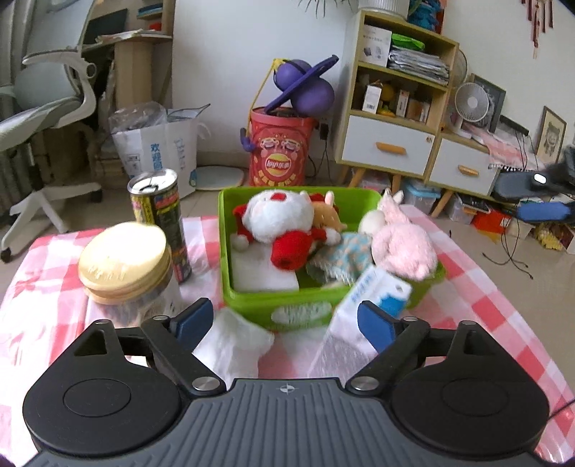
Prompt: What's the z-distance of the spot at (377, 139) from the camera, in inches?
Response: The depth of the spot at (377, 139) is 35.7 in.

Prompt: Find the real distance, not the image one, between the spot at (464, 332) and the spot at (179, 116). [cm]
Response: Going straight from the spot at (464, 332) to the spot at (179, 116) covers 119.7 cm.

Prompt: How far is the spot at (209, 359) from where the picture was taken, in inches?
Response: From where the picture was taken, the spot at (209, 359) is about 7.5 in away.

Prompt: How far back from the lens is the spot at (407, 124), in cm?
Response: From the viewpoint of this photo, the spot at (407, 124) is 86.1 cm away.

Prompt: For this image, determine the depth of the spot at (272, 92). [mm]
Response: The spot at (272, 92) sits 984 mm from the camera.

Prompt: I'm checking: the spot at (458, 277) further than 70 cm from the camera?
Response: no

